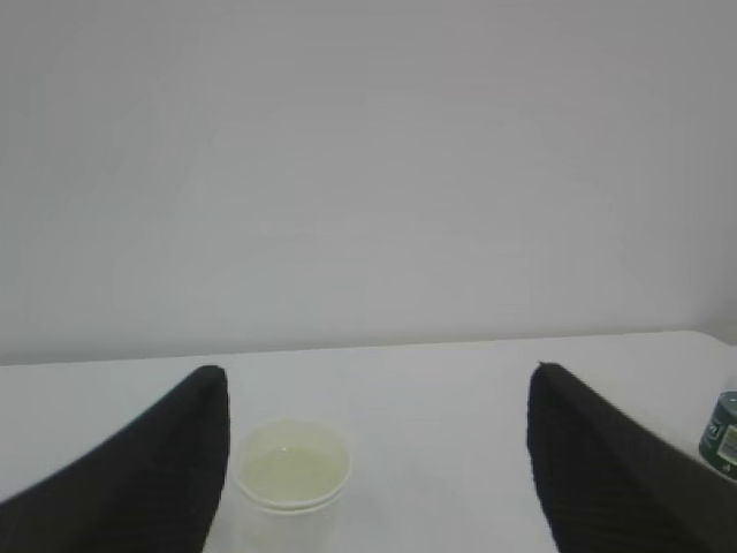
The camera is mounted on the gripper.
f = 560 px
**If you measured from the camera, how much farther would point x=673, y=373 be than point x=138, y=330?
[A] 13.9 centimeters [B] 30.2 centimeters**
A

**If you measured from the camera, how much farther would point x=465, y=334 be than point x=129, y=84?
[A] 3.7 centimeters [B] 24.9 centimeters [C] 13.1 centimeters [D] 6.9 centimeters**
B

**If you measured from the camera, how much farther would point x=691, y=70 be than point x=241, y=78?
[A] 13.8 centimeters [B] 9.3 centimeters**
A

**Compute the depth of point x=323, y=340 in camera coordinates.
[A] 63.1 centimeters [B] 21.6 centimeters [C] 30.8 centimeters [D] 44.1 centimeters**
A

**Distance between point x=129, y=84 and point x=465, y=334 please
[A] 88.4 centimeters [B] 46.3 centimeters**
B

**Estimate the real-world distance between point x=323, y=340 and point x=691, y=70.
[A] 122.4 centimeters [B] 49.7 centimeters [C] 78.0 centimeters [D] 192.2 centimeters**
B

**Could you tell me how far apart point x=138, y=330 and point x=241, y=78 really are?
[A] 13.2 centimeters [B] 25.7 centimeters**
B

